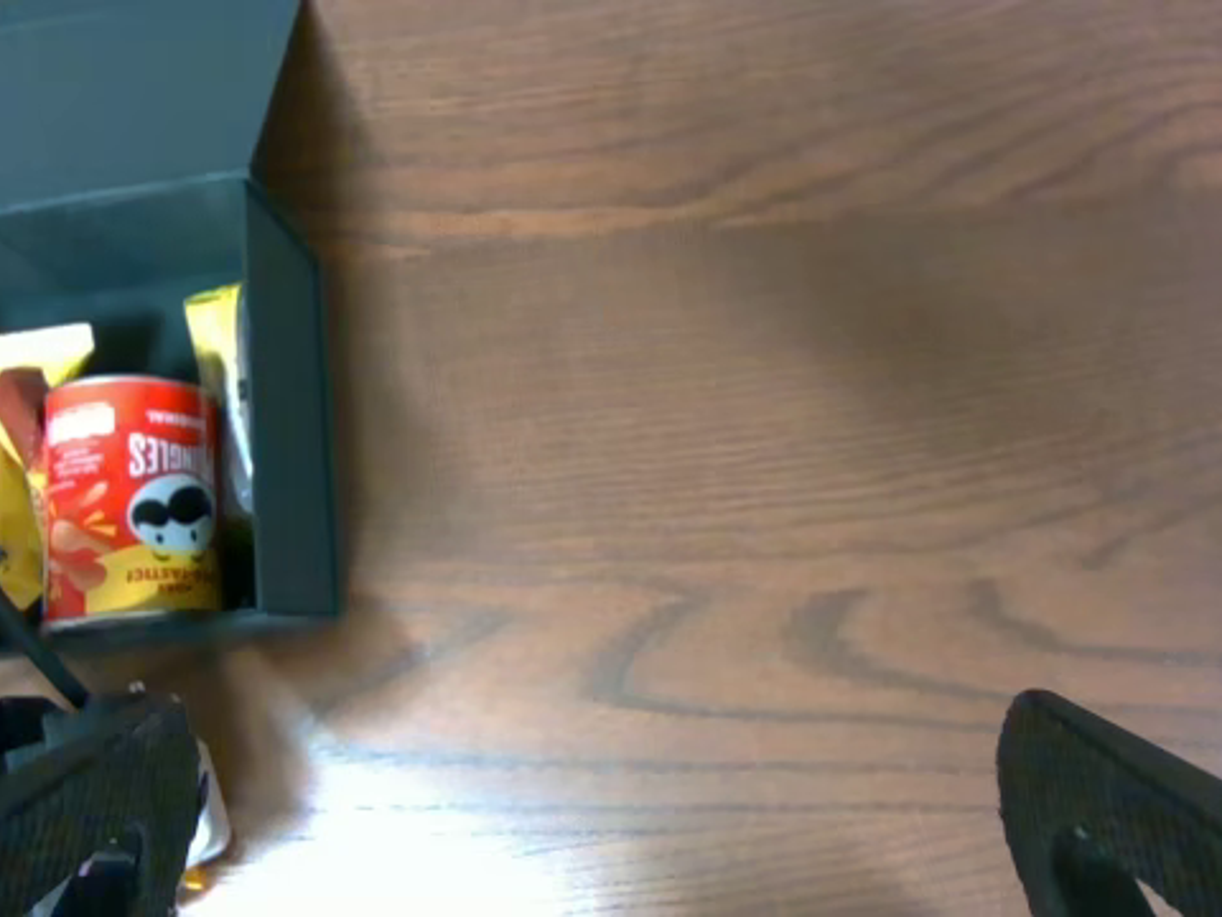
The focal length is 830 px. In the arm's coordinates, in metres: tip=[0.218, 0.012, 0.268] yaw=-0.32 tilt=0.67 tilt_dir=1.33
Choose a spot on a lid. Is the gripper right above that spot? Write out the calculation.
Lid: pixel (80, 100)
Where the gripper would land: (624, 680)
Offset right in the picture ≈ -0.253 m
Offset up in the picture ≈ 0.260 m
Picture right, in the arm's axes = (cos(yaw), sin(yaw)) = (cos(-0.32), sin(-0.32)) = (0.949, -0.315)
Picture up, in the arm's axes = (-sin(yaw), cos(yaw)) = (0.315, 0.949)
Move = offset right * picture right + offset up * picture up = -0.253 * (0.949, -0.315) + 0.260 * (0.315, 0.949) = (-0.158, 0.326) m
Goal = tip + move = (0.218, 0.012) + (-0.158, 0.326) = (0.060, 0.338) m
Distance to move = sqrt((-0.158)^2 + 0.326^2) = 0.362 m
Lined up (within 0.02 m)? 0.362 >= 0.02, so no
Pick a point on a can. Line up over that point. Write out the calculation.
Can: pixel (131, 424)
Where the gripper would land: (624, 680)
Offset right in the picture ≈ -0.197 m
Offset up in the picture ≈ 0.099 m
Picture right, in the arm's axes = (cos(yaw), sin(yaw)) = (cos(-0.32), sin(-0.32)) = (0.949, -0.315)
Picture up, in the arm's axes = (-sin(yaw), cos(yaw)) = (0.315, 0.949)
Move = offset right * picture right + offset up * picture up = -0.197 * (0.949, -0.315) + 0.099 * (0.315, 0.949) = (-0.156, 0.156) m
Goal = tip + move = (0.218, 0.012) + (-0.156, 0.156) = (0.062, 0.168) m
Distance to move = sqrt((-0.156)^2 + 0.156^2) = 0.221 m
Already lined up (within 0.02 m)? 0.221 >= 0.02, so no
